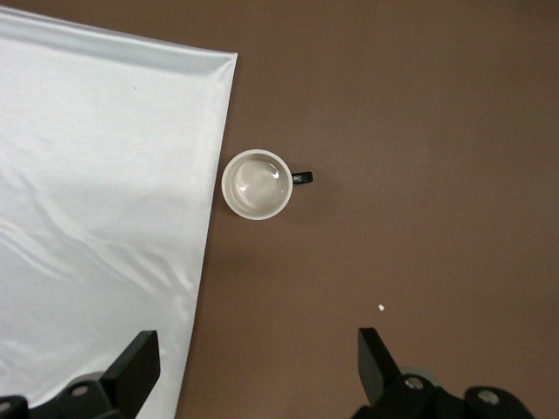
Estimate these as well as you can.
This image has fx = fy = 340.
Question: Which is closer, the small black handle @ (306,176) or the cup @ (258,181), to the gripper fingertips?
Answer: The small black handle.

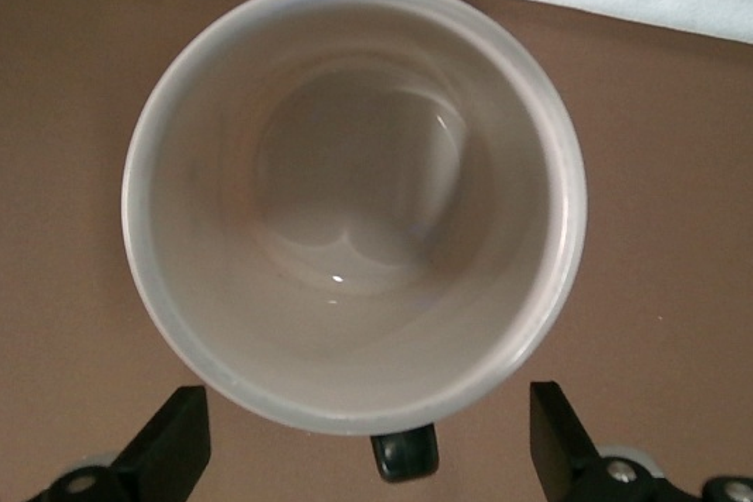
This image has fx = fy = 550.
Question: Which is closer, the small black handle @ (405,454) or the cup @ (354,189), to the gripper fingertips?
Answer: The small black handle.

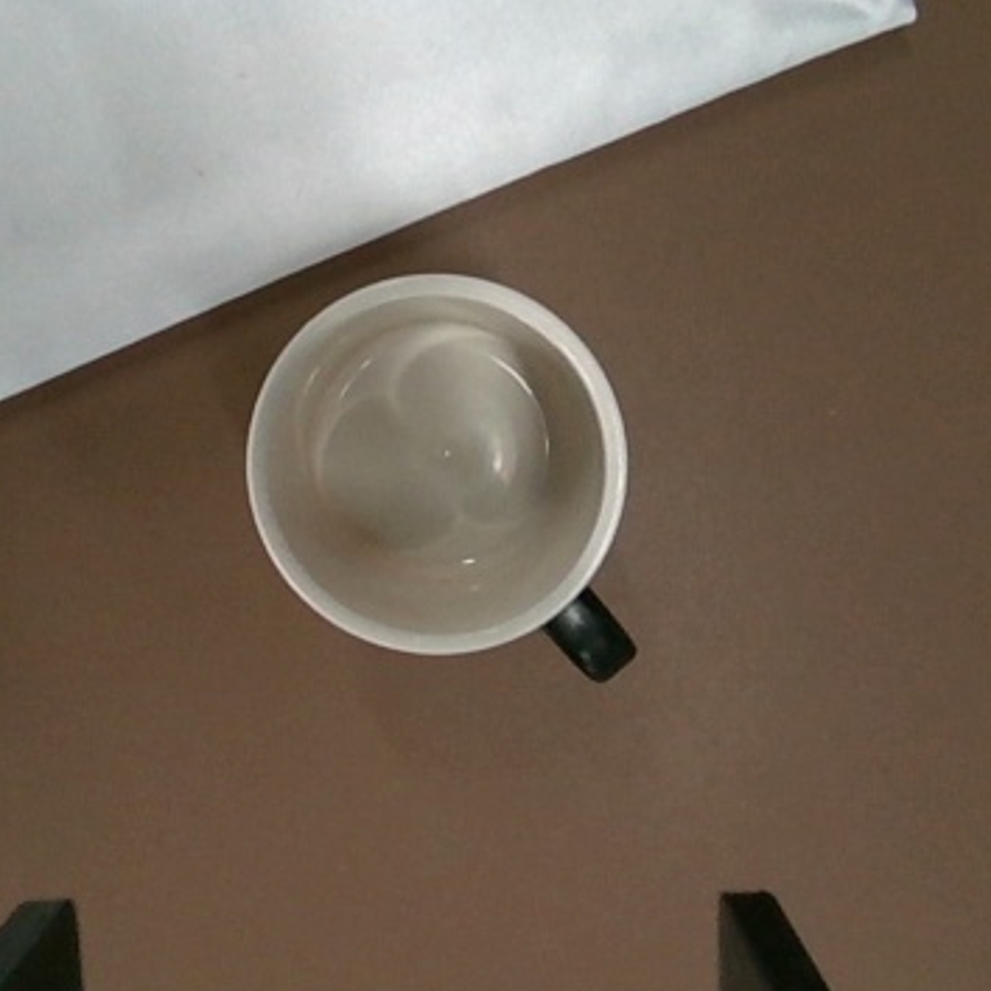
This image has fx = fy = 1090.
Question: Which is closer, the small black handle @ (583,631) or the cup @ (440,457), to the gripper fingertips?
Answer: The small black handle.

